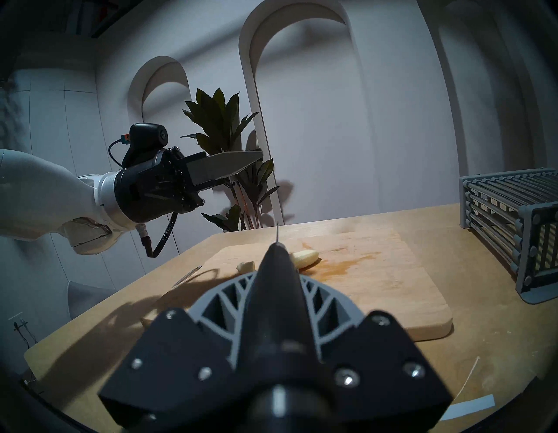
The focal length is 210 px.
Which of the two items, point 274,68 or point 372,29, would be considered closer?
point 372,29

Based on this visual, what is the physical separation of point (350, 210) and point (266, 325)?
1.685m

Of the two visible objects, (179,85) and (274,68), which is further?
(179,85)

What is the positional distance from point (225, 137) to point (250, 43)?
2.909ft

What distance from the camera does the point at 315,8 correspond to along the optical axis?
4.366 ft

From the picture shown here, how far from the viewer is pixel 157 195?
0.225m

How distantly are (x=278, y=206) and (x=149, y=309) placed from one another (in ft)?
4.989

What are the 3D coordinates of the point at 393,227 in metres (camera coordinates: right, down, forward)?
(0.242, 0.023, 0.423)

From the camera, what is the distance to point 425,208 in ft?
1.592

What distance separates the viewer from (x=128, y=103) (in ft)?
6.125

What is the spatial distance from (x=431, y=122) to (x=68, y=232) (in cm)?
165.8

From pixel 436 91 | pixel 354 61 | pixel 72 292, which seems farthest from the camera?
pixel 72 292

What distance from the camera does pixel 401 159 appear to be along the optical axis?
4.210 feet

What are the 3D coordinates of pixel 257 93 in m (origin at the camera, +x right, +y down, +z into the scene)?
(-0.148, -0.992, 1.643)

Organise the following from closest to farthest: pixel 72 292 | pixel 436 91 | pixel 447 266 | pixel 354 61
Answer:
pixel 447 266
pixel 436 91
pixel 354 61
pixel 72 292

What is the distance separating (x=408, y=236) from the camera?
1.204 ft

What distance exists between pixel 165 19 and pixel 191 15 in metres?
0.316

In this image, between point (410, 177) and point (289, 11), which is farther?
point (289, 11)

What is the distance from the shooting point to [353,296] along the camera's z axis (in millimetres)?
216

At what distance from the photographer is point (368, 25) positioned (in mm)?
1127

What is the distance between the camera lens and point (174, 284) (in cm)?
38.4

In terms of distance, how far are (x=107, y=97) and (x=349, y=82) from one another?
7.930 feet

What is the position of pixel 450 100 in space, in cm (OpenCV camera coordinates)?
(121.1, -80.5, 123.4)
